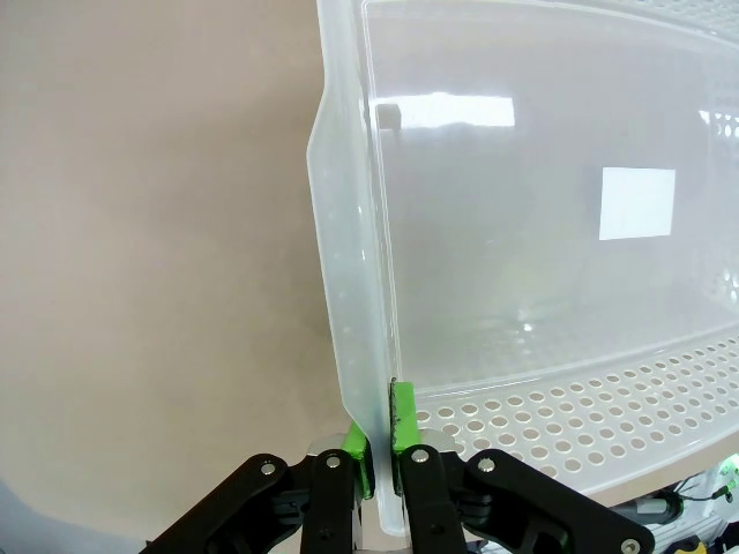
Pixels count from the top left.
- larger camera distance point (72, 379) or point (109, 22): point (72, 379)
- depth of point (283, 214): 7.4 inches
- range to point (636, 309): 8.5 inches
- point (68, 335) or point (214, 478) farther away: point (214, 478)
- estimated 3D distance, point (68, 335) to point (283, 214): 6.4 inches
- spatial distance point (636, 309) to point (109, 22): 13.1 inches
